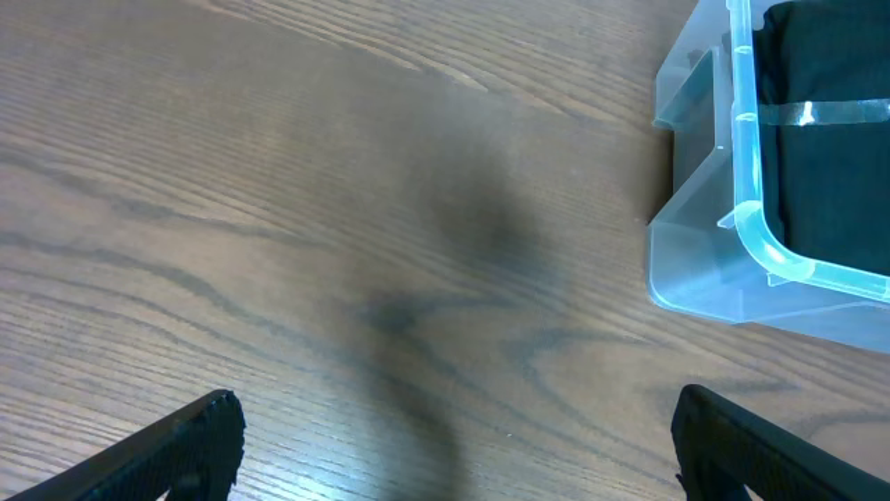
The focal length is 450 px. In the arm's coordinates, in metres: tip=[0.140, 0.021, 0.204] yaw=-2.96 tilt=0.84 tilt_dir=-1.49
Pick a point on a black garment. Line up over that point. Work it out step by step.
Black garment: pixel (823, 39)
Where the gripper would land: (406, 425)
Gap right in the image: about 0.219 m
Gap up in the image: about 0.201 m
Image right, in the arm's axes = (cos(yaw), sin(yaw)) = (cos(-2.96), sin(-2.96)) = (-0.984, -0.181)
Image up, in the arm's axes = (-sin(yaw), cos(yaw)) = (0.181, -0.984)
Move = gap right * image right + gap up * image up = 0.219 * (-0.984, -0.181) + 0.201 * (0.181, -0.984) = (-0.179, -0.237) m
Target = tip + move = (0.140, 0.021) + (-0.179, -0.237) = (-0.039, -0.216) m
Length of the move = sqrt((-0.179)^2 + (-0.237)^2) = 0.297 m
Lined up already (within 0.02 m)? 0.297 >= 0.02, so no
